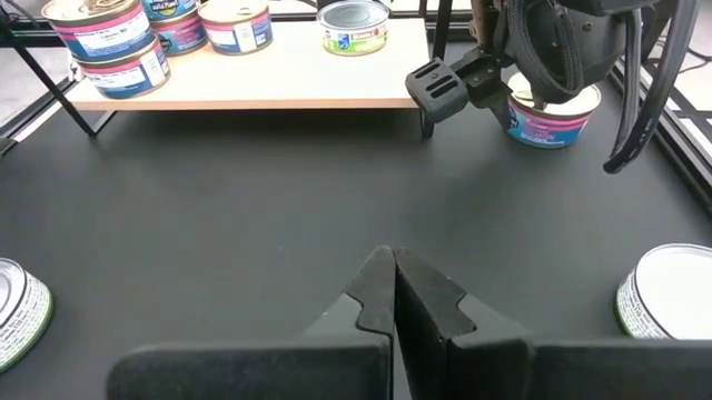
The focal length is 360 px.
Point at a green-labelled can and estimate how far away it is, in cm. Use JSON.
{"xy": [352, 20], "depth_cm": 41.3}
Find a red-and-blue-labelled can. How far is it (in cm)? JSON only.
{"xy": [102, 28], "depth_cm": 33.0}
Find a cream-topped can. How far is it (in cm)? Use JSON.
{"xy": [26, 298], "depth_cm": 24.9}
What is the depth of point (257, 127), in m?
0.419
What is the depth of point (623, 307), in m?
0.237
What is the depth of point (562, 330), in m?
0.243
